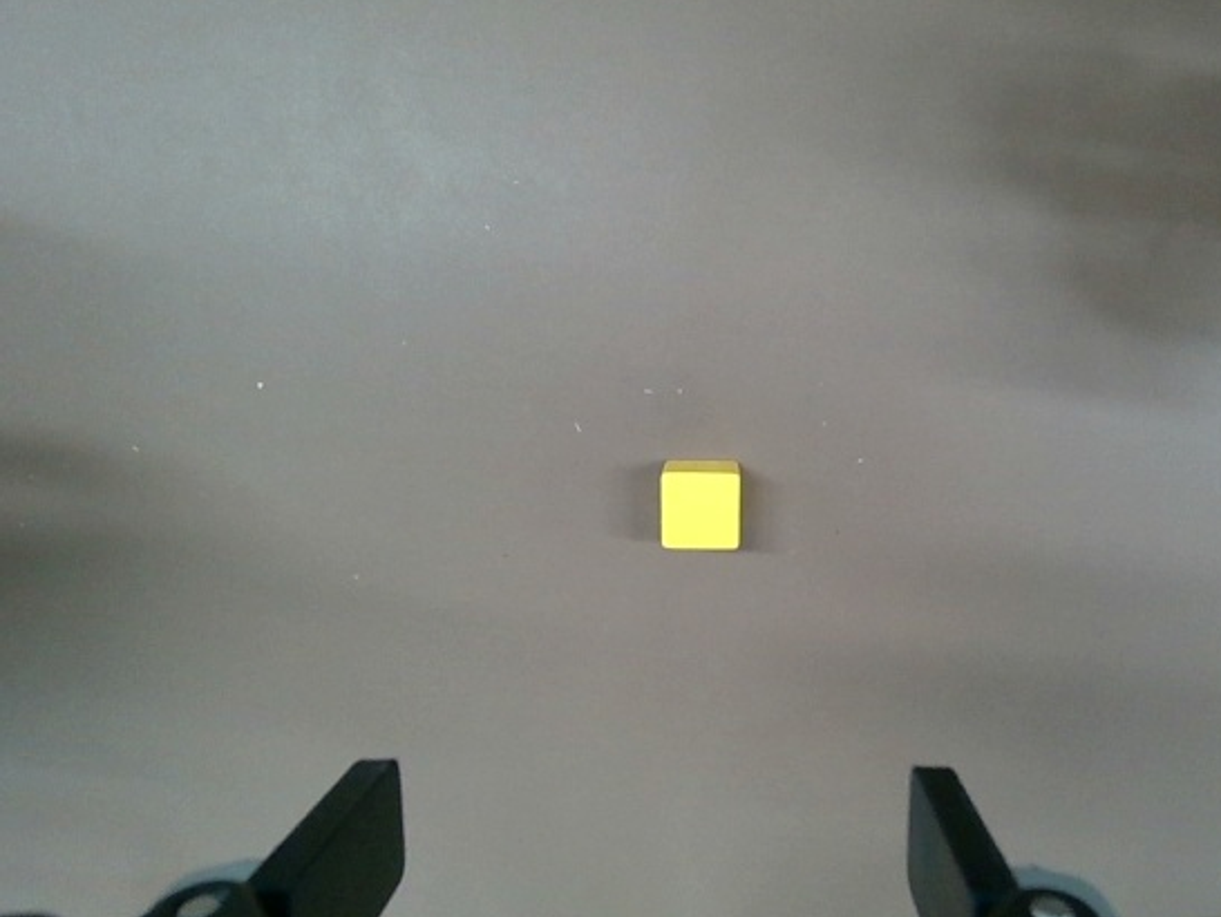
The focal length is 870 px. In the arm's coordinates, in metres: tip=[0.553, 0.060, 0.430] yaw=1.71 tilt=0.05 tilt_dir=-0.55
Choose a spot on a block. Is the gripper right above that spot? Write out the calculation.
Block: at (698, 504)
Going straight down, the gripper lands at: (716, 474)
Error right in the image ≈ -0.012 m
Error up in the image ≈ -0.019 m
Image right, in the arm's axes = (cos(yaw), sin(yaw)) = (cos(1.71), sin(1.71)) = (-0.139, 0.990)
Image up, in the arm's axes = (-sin(yaw), cos(yaw)) = (-0.990, -0.139)
Move = error right * image right + error up * image up = -0.012 * (-0.139, 0.990) + (-0.019) * (-0.990, -0.139) = (0.020, -0.009) m
New position = tip + move = (0.553, 0.060) + (0.020, -0.009) = (0.573, 0.051) m
Distance to move = sqrt(0.020^2 + (-0.009)^2) = 0.022 m
Lined up (within 0.02 m)? 0.022 >= 0.02, so no
